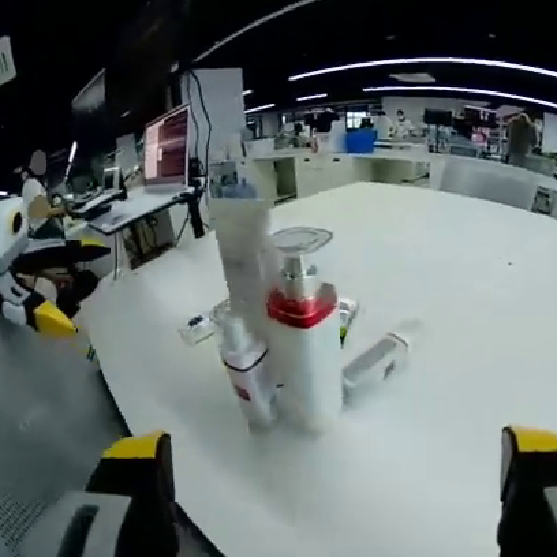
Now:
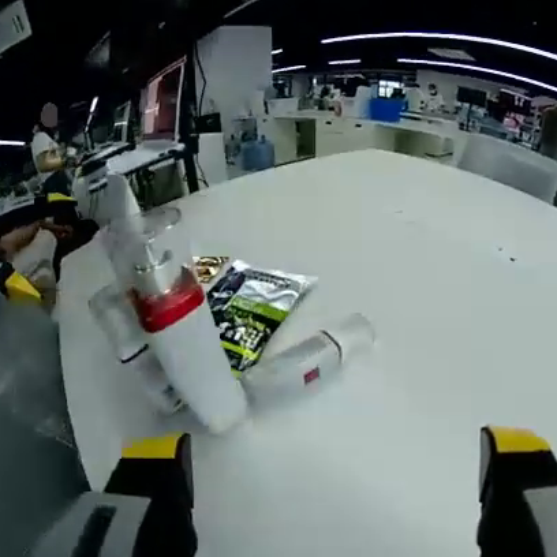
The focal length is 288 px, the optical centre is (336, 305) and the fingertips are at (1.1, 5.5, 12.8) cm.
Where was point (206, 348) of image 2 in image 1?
[329, 349]
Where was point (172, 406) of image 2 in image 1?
[272, 413]
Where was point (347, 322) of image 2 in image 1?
[403, 326]
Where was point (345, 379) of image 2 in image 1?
[408, 378]
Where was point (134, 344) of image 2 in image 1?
[251, 354]
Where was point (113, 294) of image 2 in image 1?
[237, 305]
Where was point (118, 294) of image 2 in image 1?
[243, 305]
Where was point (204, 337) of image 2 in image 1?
[328, 339]
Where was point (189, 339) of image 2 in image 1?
[319, 340]
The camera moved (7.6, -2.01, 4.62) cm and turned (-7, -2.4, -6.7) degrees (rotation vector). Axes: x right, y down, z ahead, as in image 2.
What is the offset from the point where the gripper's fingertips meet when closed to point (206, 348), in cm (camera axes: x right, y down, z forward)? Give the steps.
In image 1: (329, 349)
Lens distortion: too large to triangulate
Estimated depth: about 14.7 cm
Right of the camera: about -7.2 cm
Down from the camera: about 2.4 cm
From the fingertips = (right, down, depth) - fingertips = (-7.2, 2.4, 14.7) - (1.1, 5.5, 12.8) = (-8.3, -3.1, 1.9) cm
Between the fingers? no
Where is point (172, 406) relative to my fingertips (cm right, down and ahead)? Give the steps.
In image 1: (272, 413)
Lens distortion: too large to triangulate
Estimated depth: about 19.4 cm
Right of the camera: about -13.1 cm
Down from the camera: about 8.1 cm
From the fingertips = (right, down, depth) - fingertips = (-13.1, 8.1, 19.4) - (1.1, 5.5, 12.8) = (-14.2, 2.6, 6.6) cm
Between the fingers? no
